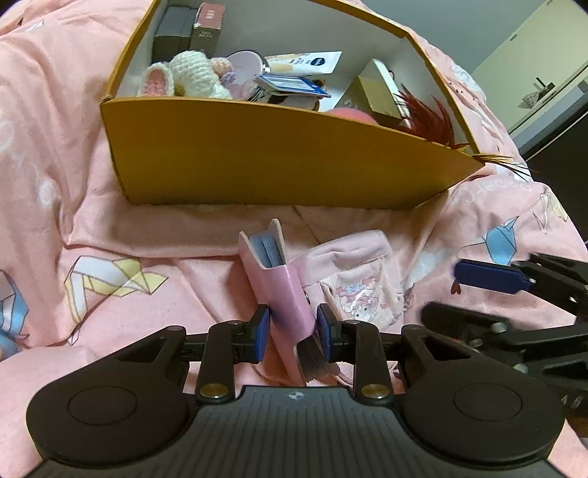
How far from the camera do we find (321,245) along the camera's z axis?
0.641ft

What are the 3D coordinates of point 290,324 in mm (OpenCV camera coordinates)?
(-2, 41, 141)

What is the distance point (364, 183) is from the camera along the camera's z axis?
222 millimetres

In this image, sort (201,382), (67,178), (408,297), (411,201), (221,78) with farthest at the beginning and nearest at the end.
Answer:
(411,201)
(408,297)
(221,78)
(67,178)
(201,382)

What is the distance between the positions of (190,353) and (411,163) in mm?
198

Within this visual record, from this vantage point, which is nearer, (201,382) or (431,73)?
(201,382)

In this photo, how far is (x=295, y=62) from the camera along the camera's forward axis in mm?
227

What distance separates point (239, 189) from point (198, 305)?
0.092 meters

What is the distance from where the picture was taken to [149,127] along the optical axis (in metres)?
0.117

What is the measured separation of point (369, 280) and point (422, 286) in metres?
0.068

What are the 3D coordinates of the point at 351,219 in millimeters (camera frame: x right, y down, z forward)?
(57, -26, 272)

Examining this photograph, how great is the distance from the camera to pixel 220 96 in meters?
0.178

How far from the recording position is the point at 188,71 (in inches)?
6.06

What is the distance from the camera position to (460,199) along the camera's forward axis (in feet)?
0.848

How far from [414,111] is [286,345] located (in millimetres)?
262

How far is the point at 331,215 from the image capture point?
0.873ft

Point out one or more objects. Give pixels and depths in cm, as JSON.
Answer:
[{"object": "pale pink cartoon pouch", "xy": [354, 287], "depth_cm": 20.1}, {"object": "pink snap card holder", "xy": [273, 279], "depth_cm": 14.3}, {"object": "crocheted toy", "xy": [183, 74], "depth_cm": 15.3}, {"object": "open orange cardboard box", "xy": [257, 165], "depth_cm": 17.5}, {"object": "pink bedspread", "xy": [92, 228], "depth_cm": 16.2}]

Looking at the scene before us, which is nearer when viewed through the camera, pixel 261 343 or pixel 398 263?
pixel 261 343
